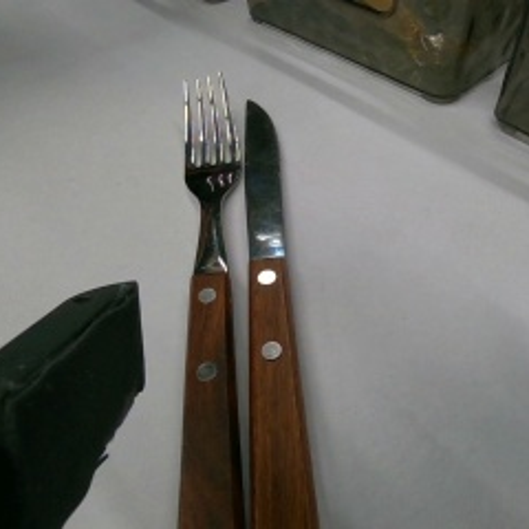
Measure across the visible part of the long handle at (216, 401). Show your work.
Physical span ≈ 1.4 cm
Opposite edges: (186, 401), (236, 401)
Apparent span = 236 - 186 = 50 px
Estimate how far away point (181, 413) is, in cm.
13.7
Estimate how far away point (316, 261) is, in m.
0.170
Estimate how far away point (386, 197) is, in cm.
18.8
